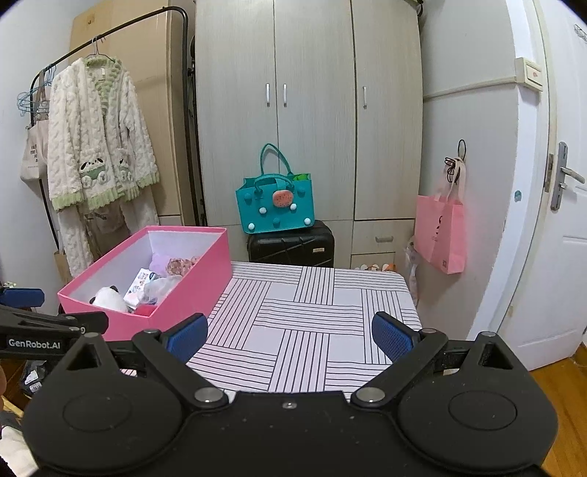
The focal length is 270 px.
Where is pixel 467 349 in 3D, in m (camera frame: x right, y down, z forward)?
(0.058, 0.031, 0.071)

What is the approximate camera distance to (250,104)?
3.401 ft

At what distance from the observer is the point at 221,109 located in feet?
3.399

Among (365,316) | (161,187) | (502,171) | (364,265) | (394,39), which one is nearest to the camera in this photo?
(365,316)

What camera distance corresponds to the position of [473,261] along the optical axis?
817mm

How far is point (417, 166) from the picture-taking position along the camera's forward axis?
1.194m

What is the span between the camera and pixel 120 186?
971 millimetres

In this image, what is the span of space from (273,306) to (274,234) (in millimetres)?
650

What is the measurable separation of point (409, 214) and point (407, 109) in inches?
21.15

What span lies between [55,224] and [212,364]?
1498 millimetres

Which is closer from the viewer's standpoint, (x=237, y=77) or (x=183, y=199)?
(x=237, y=77)

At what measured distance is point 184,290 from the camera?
366mm

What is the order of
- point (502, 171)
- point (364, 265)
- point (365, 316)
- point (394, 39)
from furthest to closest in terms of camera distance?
point (364, 265) > point (394, 39) > point (502, 171) > point (365, 316)

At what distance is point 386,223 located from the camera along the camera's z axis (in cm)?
132.3

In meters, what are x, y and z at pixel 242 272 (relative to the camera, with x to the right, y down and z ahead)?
(-0.100, 0.039, 0.593)

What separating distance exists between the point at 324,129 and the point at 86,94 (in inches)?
40.09

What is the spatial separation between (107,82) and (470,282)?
1.646m

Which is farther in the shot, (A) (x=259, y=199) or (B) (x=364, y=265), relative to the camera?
(B) (x=364, y=265)

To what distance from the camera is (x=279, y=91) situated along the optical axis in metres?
1.019

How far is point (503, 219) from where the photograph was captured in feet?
2.104

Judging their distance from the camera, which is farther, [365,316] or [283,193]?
[283,193]

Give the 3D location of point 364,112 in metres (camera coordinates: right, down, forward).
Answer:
(0.338, -0.636, 1.075)

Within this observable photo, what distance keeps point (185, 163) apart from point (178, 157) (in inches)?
2.87
